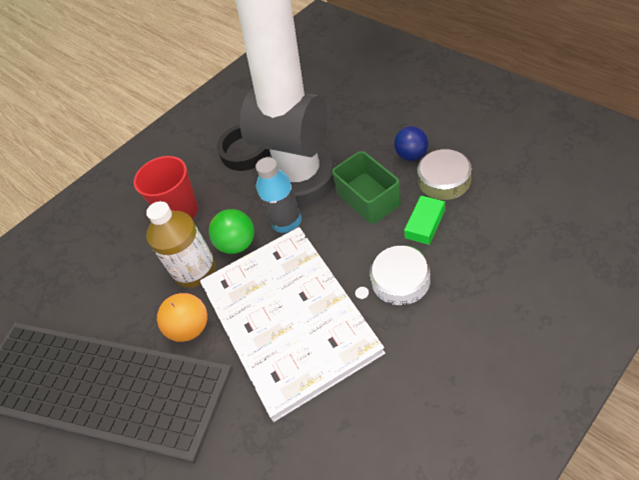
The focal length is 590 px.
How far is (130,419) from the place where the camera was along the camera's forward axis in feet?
2.577

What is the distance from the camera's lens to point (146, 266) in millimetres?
953

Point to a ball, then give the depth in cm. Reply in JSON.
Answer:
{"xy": [410, 143], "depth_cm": 94.5}

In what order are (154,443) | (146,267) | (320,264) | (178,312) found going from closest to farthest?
(154,443), (178,312), (320,264), (146,267)

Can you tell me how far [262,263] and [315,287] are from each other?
0.096 meters

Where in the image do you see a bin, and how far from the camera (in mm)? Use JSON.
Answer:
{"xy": [367, 186], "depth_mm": 967}

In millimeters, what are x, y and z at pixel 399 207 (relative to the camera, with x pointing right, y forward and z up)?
(128, 933, 52)

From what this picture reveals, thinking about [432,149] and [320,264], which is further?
[432,149]

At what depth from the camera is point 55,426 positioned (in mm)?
801

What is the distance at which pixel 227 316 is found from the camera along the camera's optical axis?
84.8cm

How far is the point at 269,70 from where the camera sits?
0.803 m

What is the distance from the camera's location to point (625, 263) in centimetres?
80.1

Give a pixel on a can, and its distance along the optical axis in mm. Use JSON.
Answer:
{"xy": [400, 275], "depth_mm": 816}

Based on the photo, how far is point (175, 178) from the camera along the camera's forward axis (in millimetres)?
993

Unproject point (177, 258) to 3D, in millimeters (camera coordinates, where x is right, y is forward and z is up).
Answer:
(-201, 852, -26)

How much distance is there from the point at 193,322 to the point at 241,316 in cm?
6.6

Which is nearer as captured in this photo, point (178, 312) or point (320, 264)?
point (178, 312)

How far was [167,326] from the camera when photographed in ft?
2.676

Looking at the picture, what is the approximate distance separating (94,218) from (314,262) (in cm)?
41.6

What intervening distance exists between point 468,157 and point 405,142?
0.373 ft
